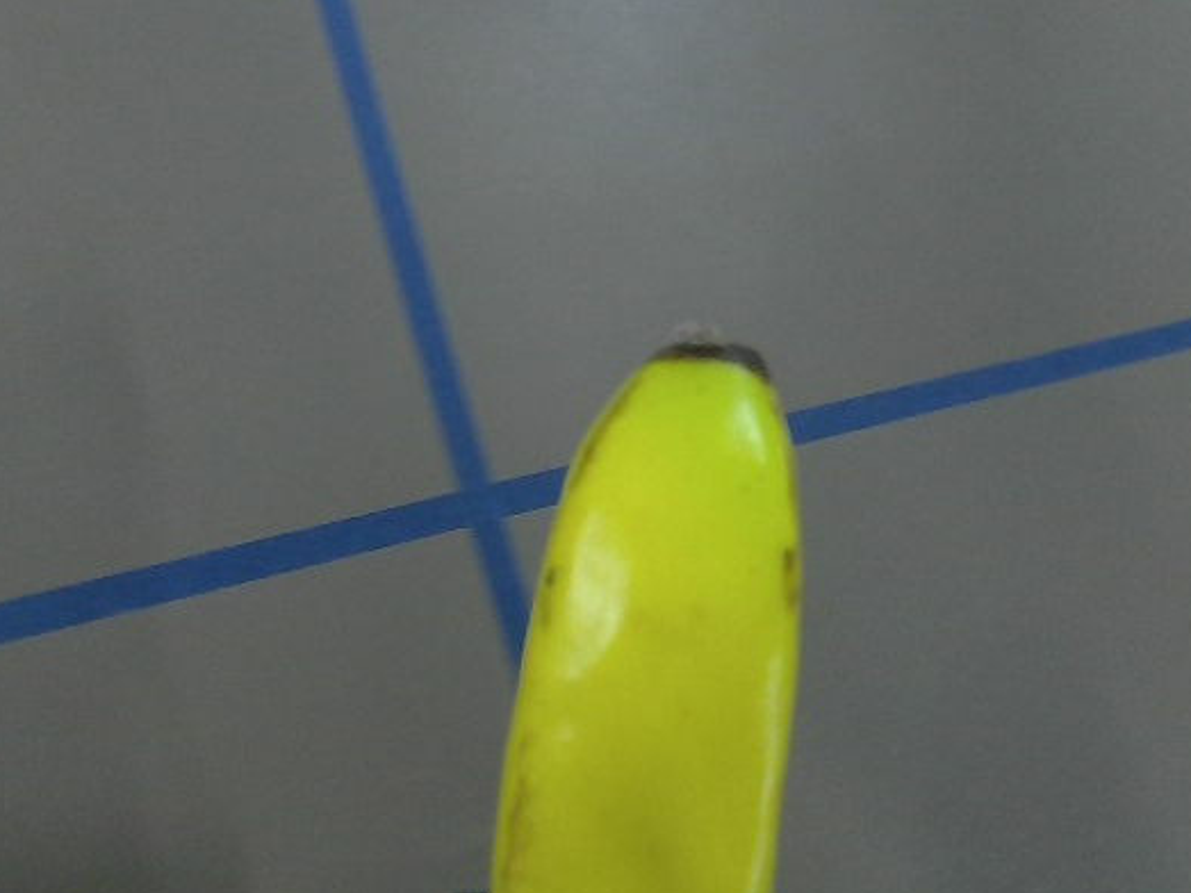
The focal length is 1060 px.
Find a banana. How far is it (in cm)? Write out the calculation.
Position in the image: (656, 686)
Edge pixels: (530, 623), (797, 652)
Span in pixels = sqrt((797 - 530)^2 + (652 - 623)^2) = 269 px
True span ≈ 3.3 cm
Depth = focal length * true span / span in pixels = 1060 * 3.3 / 269 = 13.0 cm
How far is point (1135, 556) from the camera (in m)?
0.310
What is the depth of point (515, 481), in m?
0.297
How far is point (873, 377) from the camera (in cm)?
31.7
